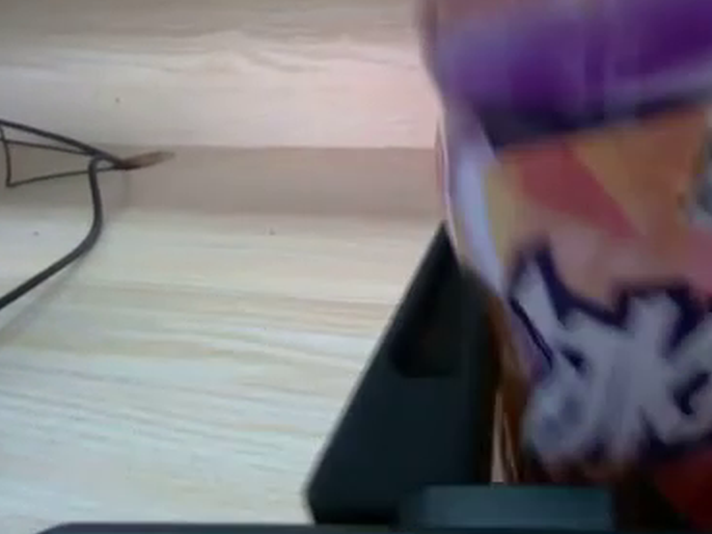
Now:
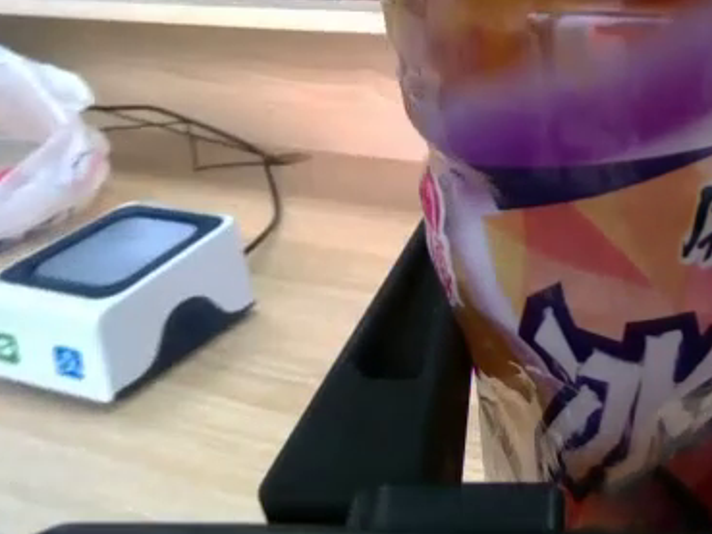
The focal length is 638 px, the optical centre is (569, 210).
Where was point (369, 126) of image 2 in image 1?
[254, 107]
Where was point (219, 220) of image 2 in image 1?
out of view
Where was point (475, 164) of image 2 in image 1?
on the gripper
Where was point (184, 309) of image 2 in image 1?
out of view
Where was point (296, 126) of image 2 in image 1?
[153, 116]
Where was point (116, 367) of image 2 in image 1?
out of view
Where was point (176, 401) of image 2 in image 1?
out of view
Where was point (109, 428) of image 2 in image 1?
out of view
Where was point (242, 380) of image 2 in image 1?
out of view
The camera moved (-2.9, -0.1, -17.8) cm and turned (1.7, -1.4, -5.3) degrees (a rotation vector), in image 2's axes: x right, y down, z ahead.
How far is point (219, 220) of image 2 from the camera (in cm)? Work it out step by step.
Same point in image 1: out of view, so can't triangulate
Depth by eye ≈ 41.3 cm
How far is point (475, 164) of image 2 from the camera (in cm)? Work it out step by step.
Same point in image 1: it moves with the camera, so can't triangulate
Depth by eye ≈ 7.0 cm
